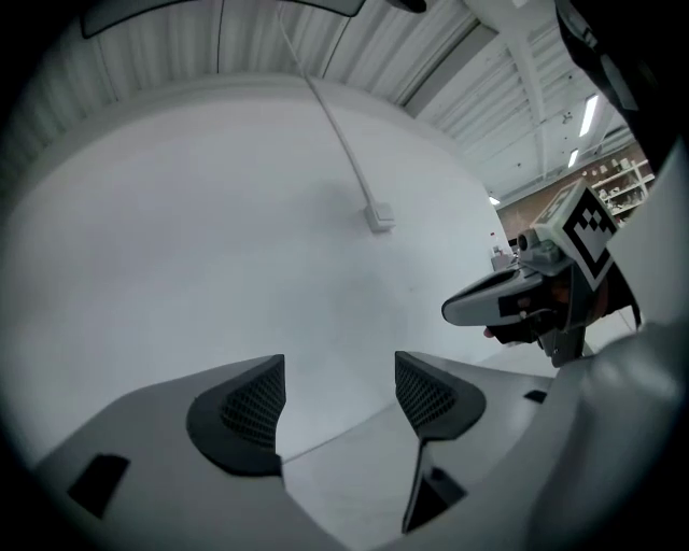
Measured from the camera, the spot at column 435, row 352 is 50.9 centimeters away.
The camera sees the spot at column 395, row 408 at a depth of 39.9 centimeters.
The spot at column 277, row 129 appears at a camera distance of 43.5 centimeters.
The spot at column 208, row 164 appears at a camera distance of 32.3 centimeters.
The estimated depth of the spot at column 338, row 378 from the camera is 35.9 centimeters.
